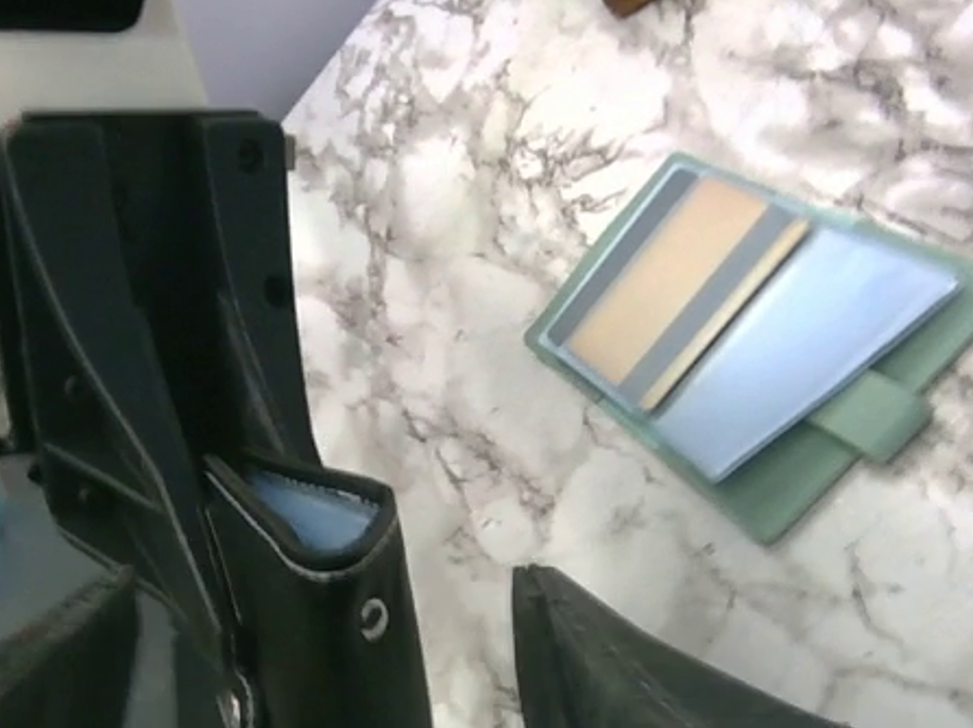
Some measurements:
Must the end effector translate rightward to align with the green case near <878, 413>? (Y/N) Y
Work out how far the green case near <878, 413> is from the camera's viewpoint. Measure in inches. Roughly is fine. 10 inches
